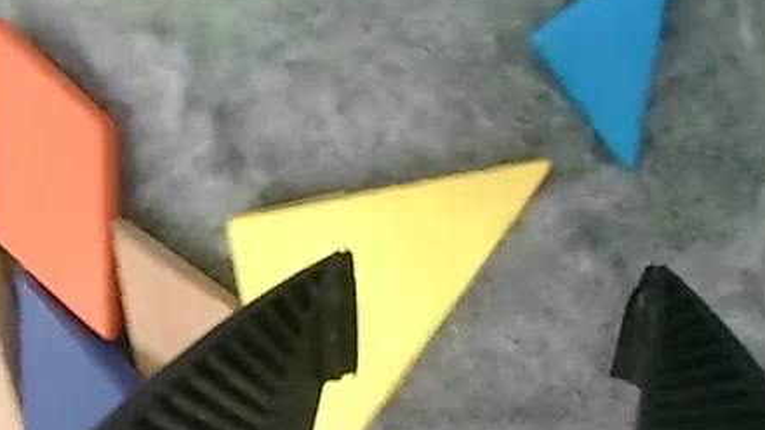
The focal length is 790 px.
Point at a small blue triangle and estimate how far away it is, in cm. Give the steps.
Location: (612, 49)
Endpoints: (536, 29), (657, 52)
Span in pixels = √((657 − 536)² + (52 − 29)²) = 123 px
Actual span ≈ 2.4 cm
Distance = focal length × actual span / span in pixels = 790 × 2.4 / 123 = 15.4 cm
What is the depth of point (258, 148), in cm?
17.3
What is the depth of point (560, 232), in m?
0.17
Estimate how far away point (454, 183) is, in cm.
16.4
